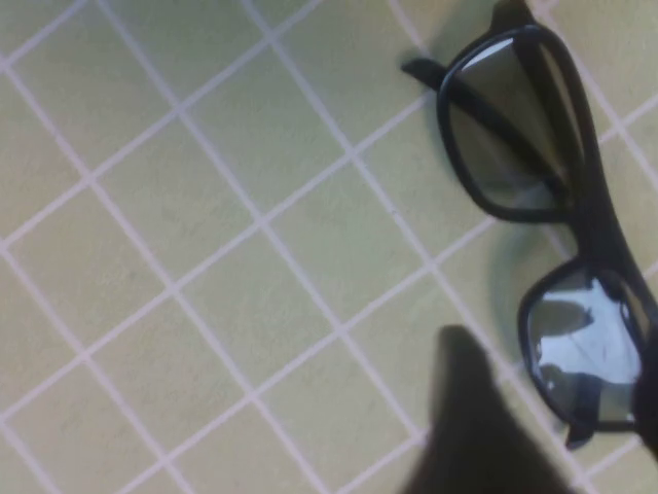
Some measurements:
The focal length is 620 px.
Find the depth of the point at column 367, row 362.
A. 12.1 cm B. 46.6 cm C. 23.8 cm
C. 23.8 cm
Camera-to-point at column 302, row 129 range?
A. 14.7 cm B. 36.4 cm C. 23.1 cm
C. 23.1 cm
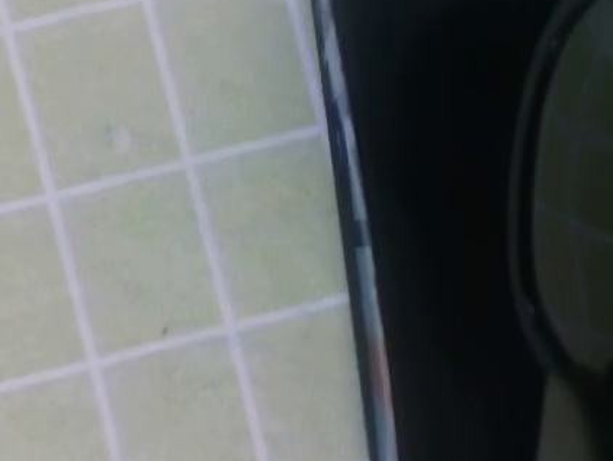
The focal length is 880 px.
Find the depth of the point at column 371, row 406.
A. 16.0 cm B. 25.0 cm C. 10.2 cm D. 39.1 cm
B. 25.0 cm
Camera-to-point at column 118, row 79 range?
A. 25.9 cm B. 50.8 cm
A. 25.9 cm
